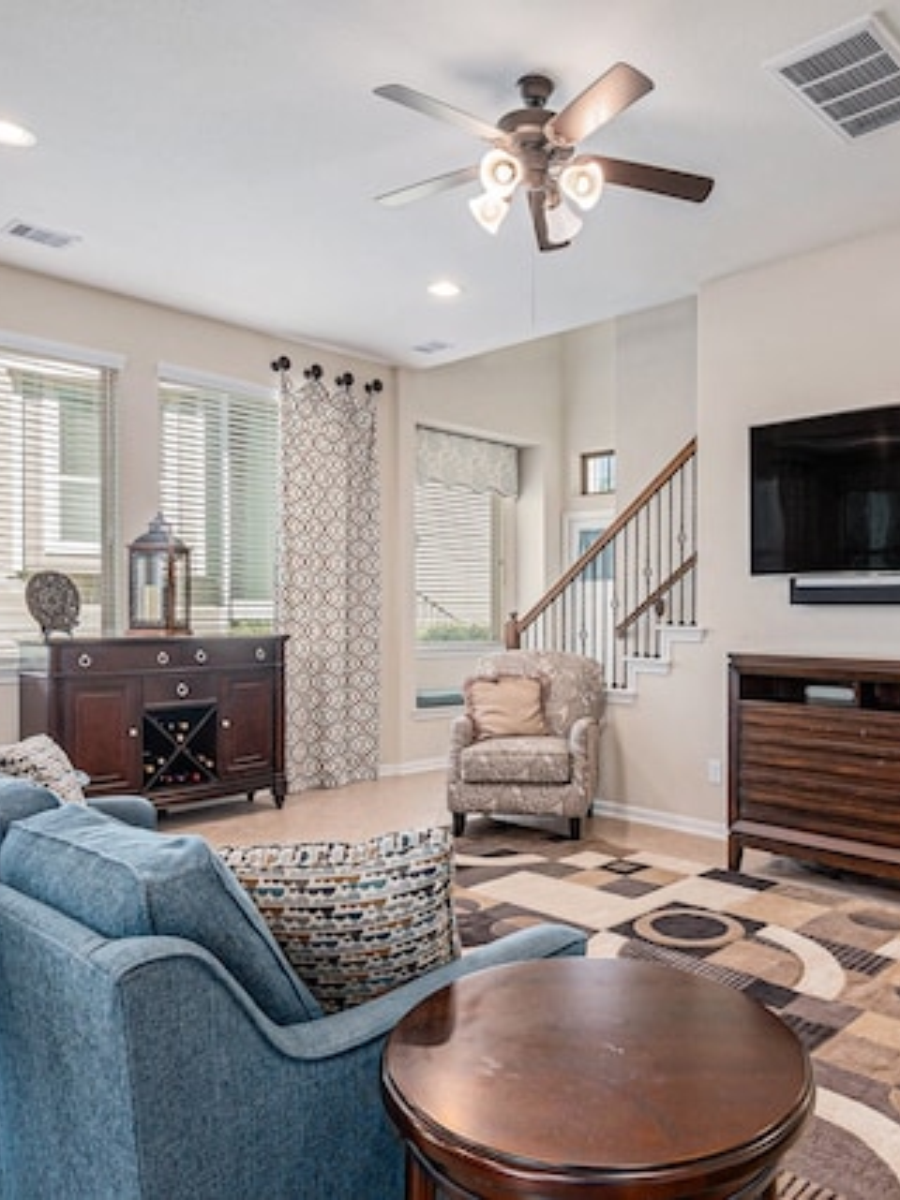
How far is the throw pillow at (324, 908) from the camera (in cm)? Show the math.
Endpoints: (217, 852), (455, 853)
True size ≈ 38.3 cm
Apparent size = √((455 - 217)² + (853 - 852)²) = 238 px
Focal length ≈ 940 px
Distance from the camera = focal length · true size / apparent size = 940 · 38.3 / 238 = 151.3 cm
